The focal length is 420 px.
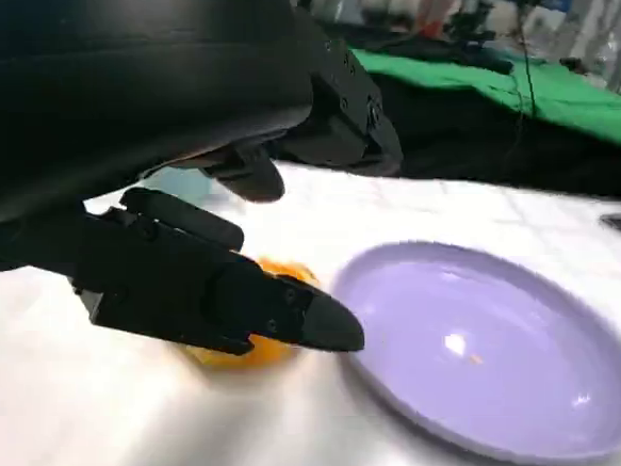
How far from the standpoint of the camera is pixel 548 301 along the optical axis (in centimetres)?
32.1

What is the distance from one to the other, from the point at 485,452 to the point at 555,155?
29.23 inches

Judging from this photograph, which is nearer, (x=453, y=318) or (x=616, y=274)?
(x=453, y=318)

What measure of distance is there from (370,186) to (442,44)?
2.468 ft

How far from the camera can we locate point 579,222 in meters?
0.53

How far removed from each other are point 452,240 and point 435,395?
21.6cm

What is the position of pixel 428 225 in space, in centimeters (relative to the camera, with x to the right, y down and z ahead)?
(12.8, -0.8, 45.2)

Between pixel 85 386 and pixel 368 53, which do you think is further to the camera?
pixel 368 53

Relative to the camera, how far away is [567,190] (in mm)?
808

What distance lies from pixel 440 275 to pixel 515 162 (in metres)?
0.57

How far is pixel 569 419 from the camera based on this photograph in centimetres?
24.2

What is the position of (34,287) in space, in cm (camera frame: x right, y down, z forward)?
(-18.4, 3.7, 28.2)

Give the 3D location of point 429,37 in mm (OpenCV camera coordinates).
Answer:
(324, -532, 1124)

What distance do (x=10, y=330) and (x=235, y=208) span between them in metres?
0.22

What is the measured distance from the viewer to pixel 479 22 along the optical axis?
1.10m

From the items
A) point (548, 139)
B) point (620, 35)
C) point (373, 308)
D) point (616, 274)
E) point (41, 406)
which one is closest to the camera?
point (41, 406)

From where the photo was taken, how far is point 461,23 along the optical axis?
1.10m

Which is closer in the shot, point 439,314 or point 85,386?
point 85,386

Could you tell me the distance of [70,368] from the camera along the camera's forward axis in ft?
0.76

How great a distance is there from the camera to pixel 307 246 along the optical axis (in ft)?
1.24

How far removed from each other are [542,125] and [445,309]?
617mm

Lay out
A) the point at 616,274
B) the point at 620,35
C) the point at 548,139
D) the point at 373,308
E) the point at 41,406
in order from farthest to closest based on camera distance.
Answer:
the point at 620,35, the point at 548,139, the point at 616,274, the point at 373,308, the point at 41,406

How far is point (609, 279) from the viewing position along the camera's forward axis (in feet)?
1.33
